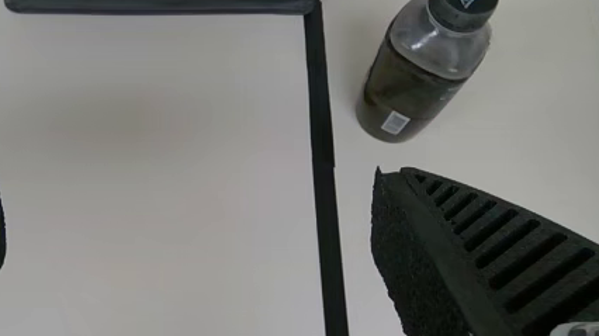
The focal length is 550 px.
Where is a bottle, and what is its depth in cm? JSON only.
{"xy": [433, 45], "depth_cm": 36.8}
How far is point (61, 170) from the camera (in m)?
0.459
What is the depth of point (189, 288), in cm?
42.3
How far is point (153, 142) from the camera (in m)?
0.474
